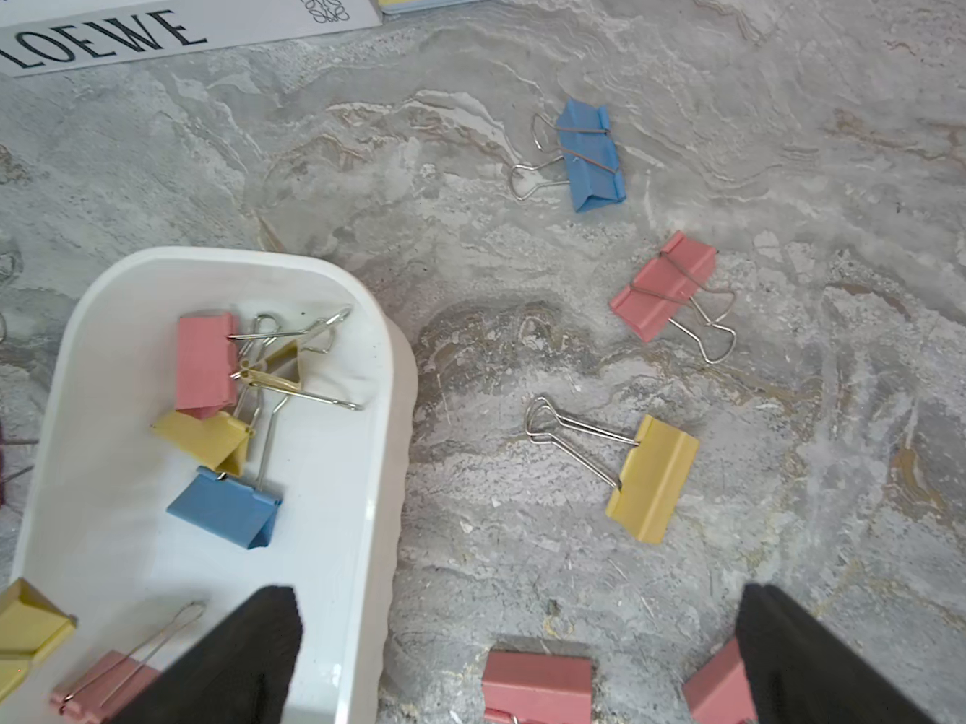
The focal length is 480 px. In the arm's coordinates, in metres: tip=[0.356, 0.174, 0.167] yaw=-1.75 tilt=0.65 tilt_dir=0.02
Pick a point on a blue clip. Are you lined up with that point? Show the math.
Blue clip: at (220, 504)
Going straight down, the gripper lands at: (570, 498)
Gap right in the picture ≈ -0.183 m
Gap up in the picture ≈ -0.006 m
Picture right, in the arm's axes = (cos(yaw), sin(yaw)) = (cos(-1.75), sin(-1.75)) = (-0.178, -0.984)
Picture up, in the arm's axes = (-sin(yaw), cos(yaw)) = (0.984, -0.178)
Move = gap right × picture right + gap up × picture up = -0.183 × (-0.178, -0.984) + (-0.006) × (0.984, -0.178) = (0.027, 0.181) m
Target = tip + move = (0.356, 0.174) + (0.027, 0.181) = (0.383, 0.355) m
Length of the move = √(0.027² + 0.181²) = 0.183 m
Lined up (within 0.02 m)? 0.183 ≥ 0.02, so no
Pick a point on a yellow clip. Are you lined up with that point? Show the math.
Yellow clip: at (214, 438)
Going straight down, the gripper lands at: (570, 498)
Gap right in the picture ≈ -0.182 m
Gap up in the picture ≈ 0.027 m
Picture right, in the arm's axes = (cos(yaw), sin(yaw)) = (cos(-1.75), sin(-1.75)) = (-0.178, -0.984)
Picture up, in the arm's axes = (-sin(yaw), cos(yaw)) = (0.984, -0.178)
Move = gap right × picture right + gap up × picture up = -0.182 × (-0.178, -0.984) + 0.027 × (0.984, -0.178) = (0.059, 0.174) m
Target = tip + move = (0.356, 0.174) + (0.059, 0.174) = (0.415, 0.348) m
Length of the move = √(0.059² + 0.174²) = 0.184 m
Lined up (within 0.02 m)? 0.184 ≥ 0.02, so no
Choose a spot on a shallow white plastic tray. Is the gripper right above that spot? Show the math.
Shallow white plastic tray: at (113, 559)
Going straight down, the gripper lands at: (570, 498)
Gap right in the picture ≈ -0.231 m
Gap up in the picture ≈ -0.031 m
Picture right, in the arm's axes = (cos(yaw), sin(yaw)) = (cos(-1.75), sin(-1.75)) = (-0.178, -0.984)
Picture up, in the arm's axes = (-sin(yaw), cos(yaw)) = (0.984, -0.178)
Move = gap right × picture right + gap up × picture up = -0.231 × (-0.178, -0.984) + (-0.031) × (0.984, -0.178) = (0.011, 0.233) m
Target = tip + move = (0.356, 0.174) + (0.011, 0.233) = (0.367, 0.407) m
Length of the move = √(0.011² + 0.233²) = 0.233 m
Lined up (within 0.02 m)? 0.233 ≥ 0.02, so no
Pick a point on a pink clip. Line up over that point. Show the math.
Pink clip: at (205, 387)
Going straight down, the gripper lands at: (570, 498)
Gap right in the picture ≈ -0.187 m
Gap up in the picture ≈ 0.051 m
Picture right, in the arm's axes = (cos(yaw), sin(yaw)) = (cos(-1.75), sin(-1.75)) = (-0.178, -0.984)
Picture up, in the arm's axes = (-sin(yaw), cos(yaw)) = (0.984, -0.178)
Move = gap right × picture right + gap up × picture up = -0.187 × (-0.178, -0.984) + 0.051 × (0.984, -0.178) = (0.083, 0.175) m
Target = tip + move = (0.356, 0.174) + (0.083, 0.175) = (0.439, 0.349) m
Length of the move = √(0.083² + 0.175²) = 0.194 m
Already lined up (within 0.02 m)? 0.194 ≥ 0.02, so no
